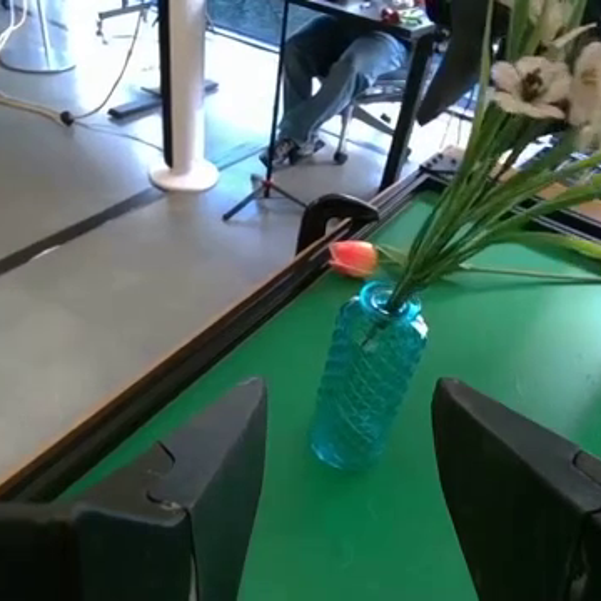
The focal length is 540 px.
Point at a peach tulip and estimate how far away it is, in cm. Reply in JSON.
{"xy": [348, 259], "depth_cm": 52.1}
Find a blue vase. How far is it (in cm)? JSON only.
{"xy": [369, 376], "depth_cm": 31.2}
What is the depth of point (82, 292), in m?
1.70
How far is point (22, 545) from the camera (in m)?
0.03
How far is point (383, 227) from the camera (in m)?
0.62
